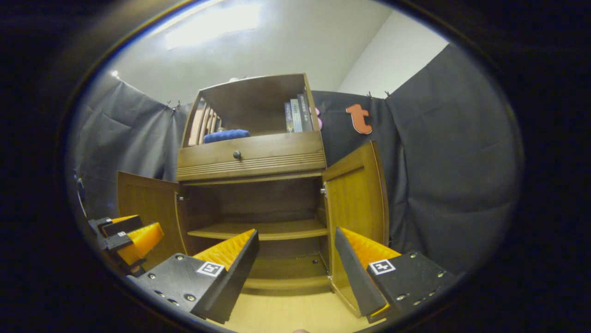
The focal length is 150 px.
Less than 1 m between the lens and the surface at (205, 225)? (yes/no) yes
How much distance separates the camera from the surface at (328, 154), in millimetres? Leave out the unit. 917
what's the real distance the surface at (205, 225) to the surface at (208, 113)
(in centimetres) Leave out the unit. 67.8
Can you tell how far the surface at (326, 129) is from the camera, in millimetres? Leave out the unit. 952
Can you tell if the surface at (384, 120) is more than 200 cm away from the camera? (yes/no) no
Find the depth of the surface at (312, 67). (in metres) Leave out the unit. 1.759
